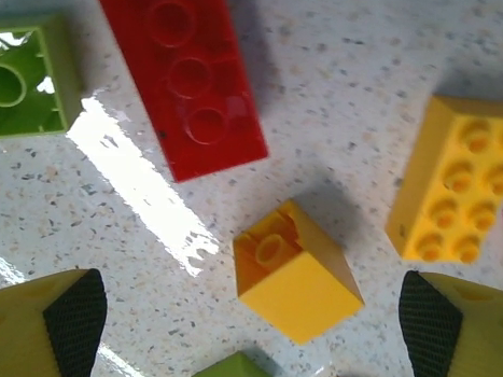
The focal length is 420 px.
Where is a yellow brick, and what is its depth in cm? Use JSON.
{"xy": [473, 141], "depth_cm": 14.2}
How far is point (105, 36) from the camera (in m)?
0.134
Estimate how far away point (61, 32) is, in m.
0.127
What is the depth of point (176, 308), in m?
0.191
